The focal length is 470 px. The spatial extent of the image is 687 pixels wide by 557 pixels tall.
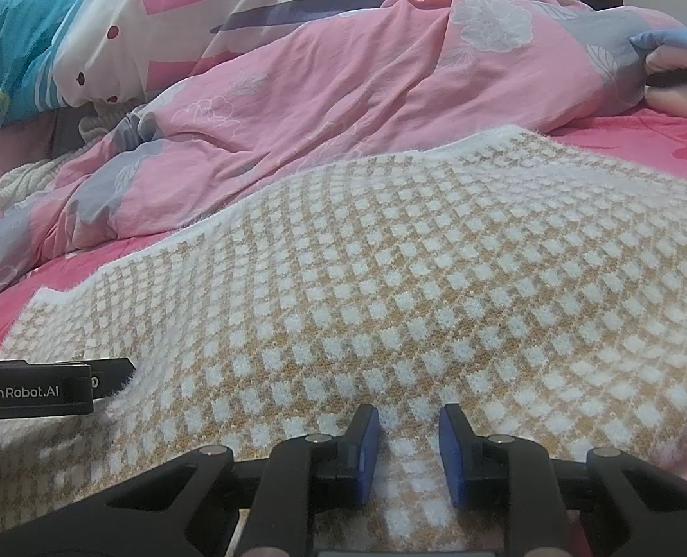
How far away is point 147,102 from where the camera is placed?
27.87 inches

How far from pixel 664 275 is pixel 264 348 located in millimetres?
156

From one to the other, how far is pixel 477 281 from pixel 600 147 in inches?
13.45

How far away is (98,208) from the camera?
1.958 ft

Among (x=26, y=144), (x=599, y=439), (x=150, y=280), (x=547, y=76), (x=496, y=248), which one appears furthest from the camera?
(x=26, y=144)

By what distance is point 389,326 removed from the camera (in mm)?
157

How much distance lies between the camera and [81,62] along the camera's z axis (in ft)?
2.068

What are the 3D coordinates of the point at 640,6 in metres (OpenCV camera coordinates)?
(1.139, -1.133, 1.429)

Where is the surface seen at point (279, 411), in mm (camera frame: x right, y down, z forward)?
(-21, 41, 147)

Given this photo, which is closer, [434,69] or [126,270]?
[126,270]

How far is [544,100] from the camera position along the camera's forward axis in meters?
0.461

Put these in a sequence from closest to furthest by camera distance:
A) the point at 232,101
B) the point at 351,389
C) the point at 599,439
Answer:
the point at 599,439
the point at 351,389
the point at 232,101

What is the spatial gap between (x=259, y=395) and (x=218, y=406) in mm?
15

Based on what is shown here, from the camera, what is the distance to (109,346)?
251 mm

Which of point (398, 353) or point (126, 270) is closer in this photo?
point (398, 353)

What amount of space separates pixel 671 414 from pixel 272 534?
0.119 metres

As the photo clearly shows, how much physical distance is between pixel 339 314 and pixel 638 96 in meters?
0.533

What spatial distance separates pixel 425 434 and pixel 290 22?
63.9 cm

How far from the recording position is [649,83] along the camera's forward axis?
47.2 cm

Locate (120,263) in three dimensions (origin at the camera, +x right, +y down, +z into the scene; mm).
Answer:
(-160, -12, 318)

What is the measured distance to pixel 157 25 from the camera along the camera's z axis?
24.58 inches

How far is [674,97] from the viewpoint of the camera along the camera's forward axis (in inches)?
16.98

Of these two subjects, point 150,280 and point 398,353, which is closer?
point 398,353
